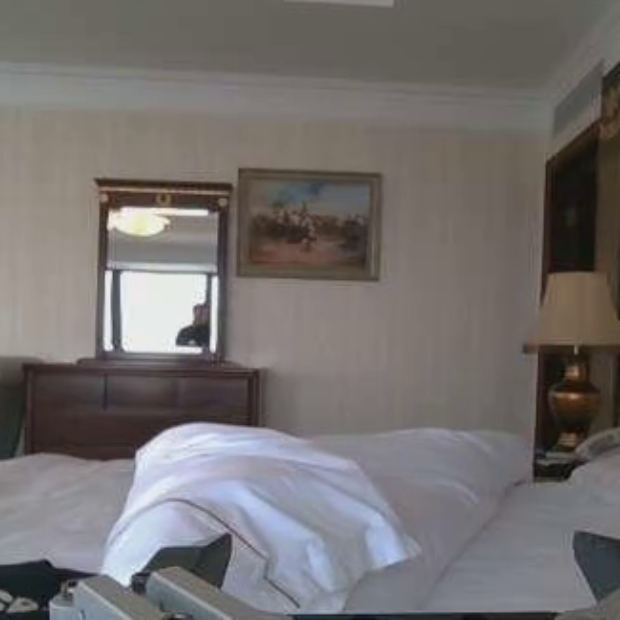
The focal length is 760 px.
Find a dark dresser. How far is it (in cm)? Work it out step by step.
Location: (90, 409)
Opposite edges: (27, 410), (258, 410)
Size in pixels = 258 - 27 = 231 px
Actual size ≈ 108.9 cm
Depth = focal length * actual size / size in pixels = 760 * 108.9 / 231 = 358.3 cm
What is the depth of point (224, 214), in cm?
398.4
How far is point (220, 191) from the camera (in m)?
3.951
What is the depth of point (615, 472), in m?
2.049
